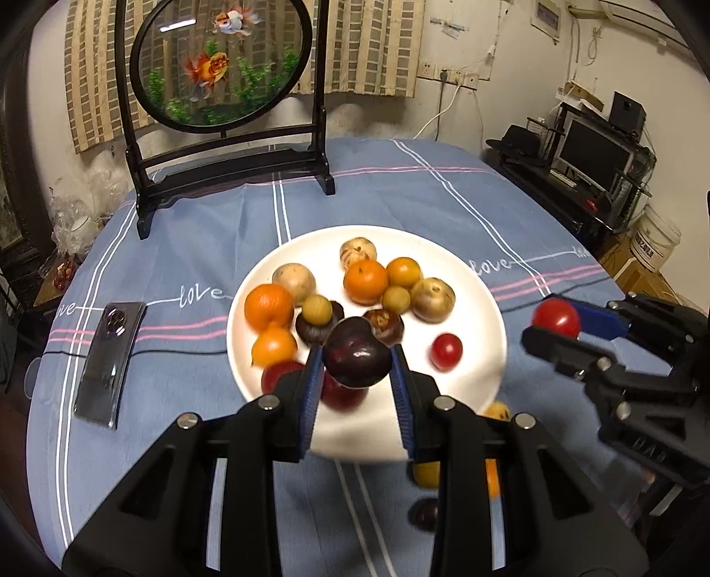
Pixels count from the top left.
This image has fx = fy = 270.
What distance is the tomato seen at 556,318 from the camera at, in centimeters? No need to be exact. 11
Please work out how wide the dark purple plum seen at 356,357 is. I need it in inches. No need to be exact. 1
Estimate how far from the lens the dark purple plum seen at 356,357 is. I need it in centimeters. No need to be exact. 11
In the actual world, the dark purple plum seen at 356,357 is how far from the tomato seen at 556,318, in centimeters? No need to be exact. 10
